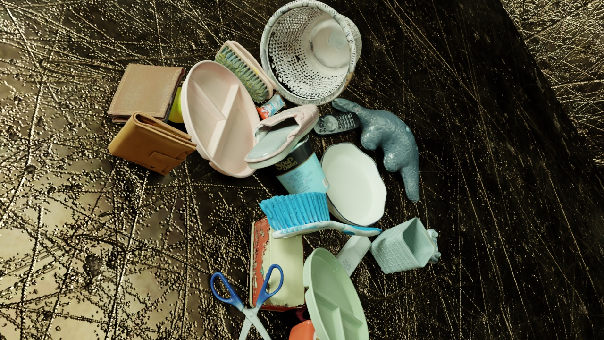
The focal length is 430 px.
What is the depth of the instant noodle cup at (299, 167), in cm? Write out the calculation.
Edges: (301, 139), (324, 193)
Actual size: about 12.1 cm
Size in the image = sqrt((324 - 301)^2 + (193 - 139)^2) = 59 px
Depth = focal length * actual size / size in the image = 430 * 12.1 / 59 = 88.2 cm
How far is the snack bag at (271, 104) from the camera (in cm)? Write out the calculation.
Edges: (259, 115), (282, 98)
Actual size: about 6.3 cm
Size in the image = sqrt((282 - 259)^2 + (115 - 98)^2) = 29 px
Depth = focal length * actual size / size in the image = 430 * 6.3 / 29 = 93.4 cm
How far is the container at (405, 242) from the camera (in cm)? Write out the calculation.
Edges: (376, 261), (438, 234)
Actual size: about 15.5 cm
Size in the image = sqrt((438 - 376)^2 + (261 - 234)^2) = 68 px
Depth = focal length * actual size / size in the image = 430 * 15.5 / 68 = 98.0 cm
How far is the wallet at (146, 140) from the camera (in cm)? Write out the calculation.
Edges: (120, 129), (183, 161)
Actual size: about 11.3 cm
Size in the image = sqrt((183 - 120)^2 + (161 - 129)^2) = 71 px
Depth = focal length * actual size / size in the image = 430 * 11.3 / 71 = 68.4 cm
